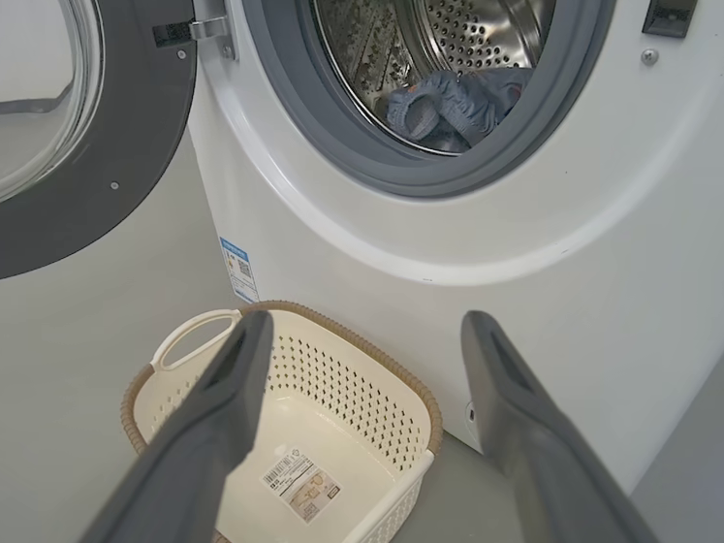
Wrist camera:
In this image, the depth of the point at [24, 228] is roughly 42.6 cm.
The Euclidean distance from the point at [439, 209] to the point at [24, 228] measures 37.9 cm.
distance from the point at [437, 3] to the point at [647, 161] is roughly 44.9 cm
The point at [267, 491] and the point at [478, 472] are 21.9 cm apart.
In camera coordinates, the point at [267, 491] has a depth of 50.0 cm.
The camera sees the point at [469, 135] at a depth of 49.9 cm.
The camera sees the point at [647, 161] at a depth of 26.6 cm.
